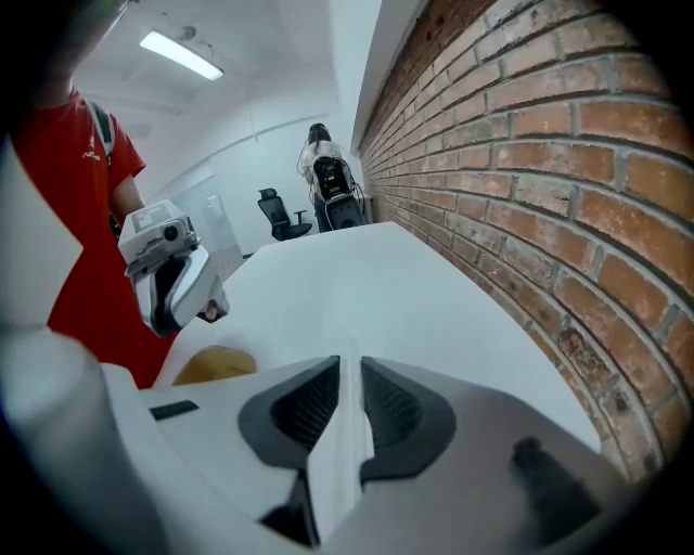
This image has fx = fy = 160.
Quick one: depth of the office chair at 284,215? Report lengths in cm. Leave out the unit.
255.9
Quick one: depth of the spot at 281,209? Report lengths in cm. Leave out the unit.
254.2
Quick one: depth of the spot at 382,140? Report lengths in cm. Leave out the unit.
96.9
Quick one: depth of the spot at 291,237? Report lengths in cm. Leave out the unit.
252.2
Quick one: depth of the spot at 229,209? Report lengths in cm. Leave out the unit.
275.6
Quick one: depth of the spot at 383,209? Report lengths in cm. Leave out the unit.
140.5
